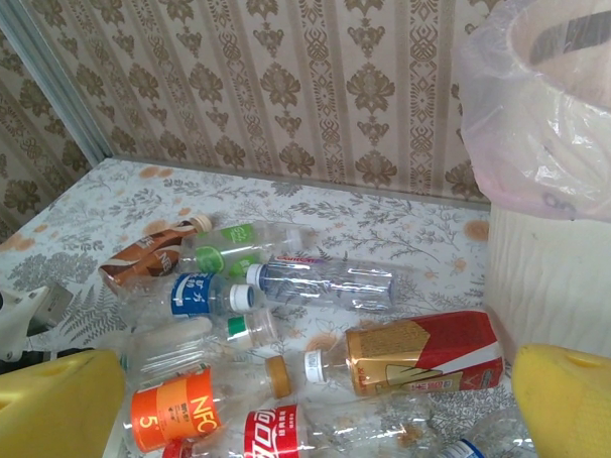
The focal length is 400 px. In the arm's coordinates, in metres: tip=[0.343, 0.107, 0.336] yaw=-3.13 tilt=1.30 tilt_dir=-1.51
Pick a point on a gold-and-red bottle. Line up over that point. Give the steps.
Gold-and-red bottle: pixel (425, 353)
Going straight down, the gripper lands: below the image
Gap right in the image ≈ 0.062 m
Gap up in the image ≈ 0.139 m
Image right, in the arm's axes = (cos(yaw), sin(yaw)) = (cos(-3.13), sin(-3.13)) = (-1.000, -0.012)
Image up, in the arm's axes = (-sin(yaw), cos(yaw)) = (0.012, -1.000)
Move = gap right · image right + gap up · image up = 0.062 · (-1.000, -0.012) + 0.139 · (0.012, -1.000) = (-0.060, -0.140) m
New position = tip + move = (0.343, 0.107) + (-0.060, -0.140) = (0.283, -0.033) m
Distance to move = √((-0.060)² + (-0.140)²) = 0.152 m
Lined up already (within 0.02 m)? 0.152 ≥ 0.02, so no
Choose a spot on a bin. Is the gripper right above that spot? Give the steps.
Bin: pixel (561, 277)
Going straight down, the gripper lands: below the image
Gap right in the image ≈ 0.147 m
Gap up in the image ≈ 0.124 m
Image right, in the arm's axes = (cos(yaw), sin(yaw)) = (cos(-3.13), sin(-3.13)) = (-1.000, -0.012)
Image up, in the arm's axes = (-sin(yaw), cos(yaw)) = (0.012, -1.000)
Move = gap right · image right + gap up · image up = 0.147 · (-1.000, -0.012) + 0.124 · (0.012, -1.000) = (-0.146, -0.126) m
New position = tip + move = (0.343, 0.107) + (-0.146, -0.126) = (0.197, -0.019) m
Distance to move = √((-0.146)² + (-0.126)²) = 0.193 m
Lined up (within 0.02 m)? 0.193 ≥ 0.02, so no
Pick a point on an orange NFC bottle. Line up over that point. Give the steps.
Orange NFC bottle: pixel (178, 407)
Going straight down, the gripper lands: below the image
Gap right in the image ≈ -0.170 m
Gap up in the image ≈ 0.113 m
Image right, in the arm's axes = (cos(yaw), sin(yaw)) = (cos(-3.13), sin(-3.13)) = (-1.000, -0.012)
Image up, in the arm's axes = (-sin(yaw), cos(yaw)) = (0.012, -1.000)
Move = gap right · image right + gap up · image up = -0.170 · (-1.000, -0.012) + 0.113 · (0.012, -1.000) = (0.171, -0.111) m
New position = tip + move = (0.343, 0.107) + (0.171, -0.111) = (0.514, -0.004) m
Distance to move = √(0.171² + (-0.111)²) = 0.204 m
Lined up already (within 0.02 m)? 0.204 ≥ 0.02, so no
